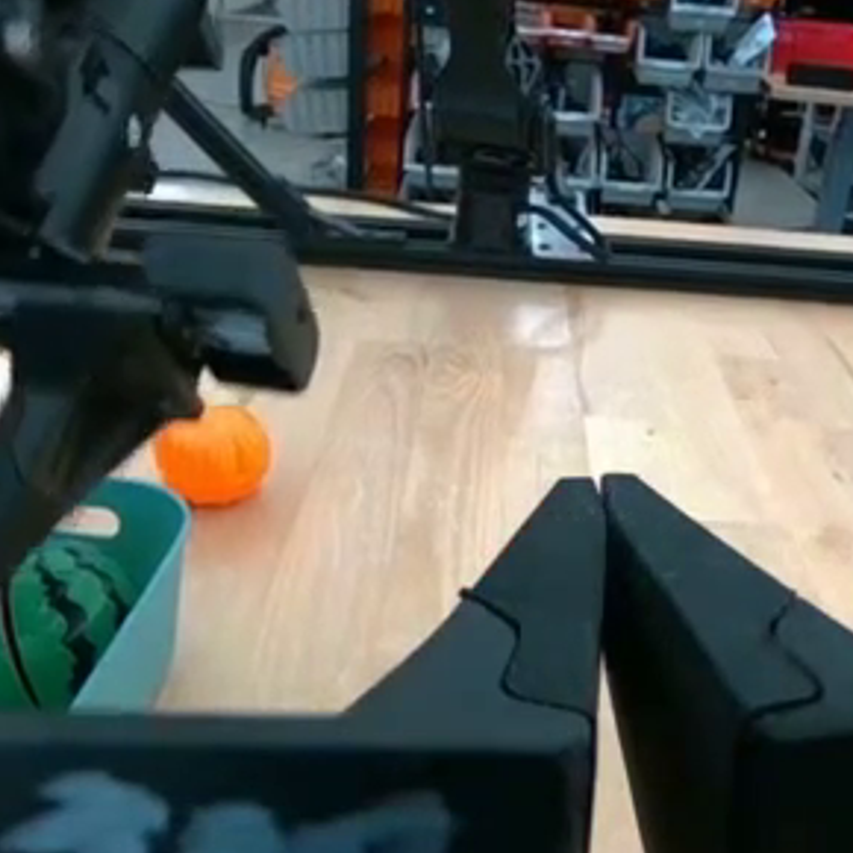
Query: For the green ball @ (48, 625) to reach the location of the orange ball @ (213, 448), what distances along the camera's left/right, up/down and forward/back are needed?
a: 1cm right, 4cm down and 14cm forward
b: 1cm right, 4cm up and 14cm forward
Result: b
Query: Does the width of the orange ball @ (213, 448) fall short of 3.8cm?
a: No
b: Yes
Result: a
